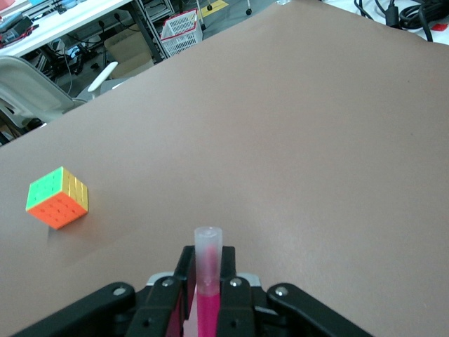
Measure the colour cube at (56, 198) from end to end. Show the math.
Real span ≈ 8.2 cm
Opposite edges: (43, 176), (70, 222)
Span in the image = √((70 - 43)² + (222 - 176)²) = 53 px
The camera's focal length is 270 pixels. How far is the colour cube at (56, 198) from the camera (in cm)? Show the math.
Distance = focal length × real span / span in the image = 270 × 8.2 / 53 = 41.8 cm
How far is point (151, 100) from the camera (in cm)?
59.3
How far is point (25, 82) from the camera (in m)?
0.98
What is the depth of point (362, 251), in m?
0.27
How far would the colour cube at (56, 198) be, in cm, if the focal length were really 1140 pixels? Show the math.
Distance = focal length × real span / span in the image = 1140 × 8.2 / 53 = 176.4 cm
